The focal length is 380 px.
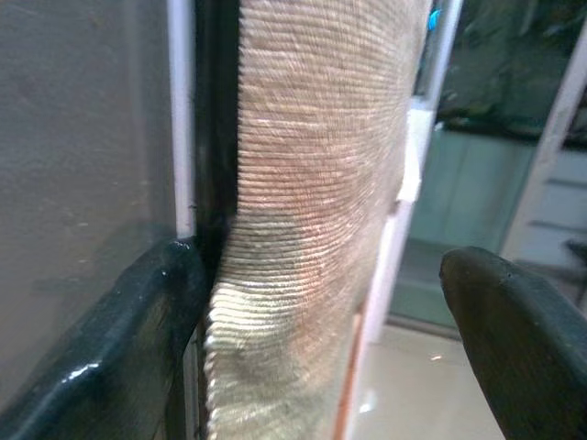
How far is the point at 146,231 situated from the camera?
0.264ft

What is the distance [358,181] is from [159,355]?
0.193ft

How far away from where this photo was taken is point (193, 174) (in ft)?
0.28

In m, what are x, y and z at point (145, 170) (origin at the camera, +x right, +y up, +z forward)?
(-0.032, 0.011, 0.080)

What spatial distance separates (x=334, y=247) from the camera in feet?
0.35

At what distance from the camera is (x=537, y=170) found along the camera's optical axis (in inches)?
40.99

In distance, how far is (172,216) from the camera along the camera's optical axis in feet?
0.28

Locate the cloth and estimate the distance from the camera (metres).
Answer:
(311, 211), 0.101 metres

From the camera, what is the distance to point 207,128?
0.258ft

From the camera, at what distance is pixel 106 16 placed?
0.227 ft

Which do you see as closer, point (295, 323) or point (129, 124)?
point (129, 124)

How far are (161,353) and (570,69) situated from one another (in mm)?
1241

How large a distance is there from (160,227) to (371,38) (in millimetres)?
61

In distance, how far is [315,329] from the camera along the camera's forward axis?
0.11 meters

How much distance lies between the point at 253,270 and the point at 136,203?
0.109ft

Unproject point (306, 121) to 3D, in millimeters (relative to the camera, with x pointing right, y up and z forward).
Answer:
(3, 22, 82)

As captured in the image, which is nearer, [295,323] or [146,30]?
[146,30]
